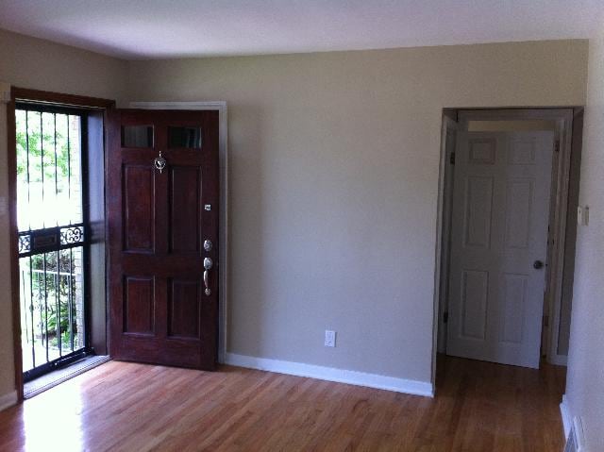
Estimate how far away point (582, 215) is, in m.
3.27
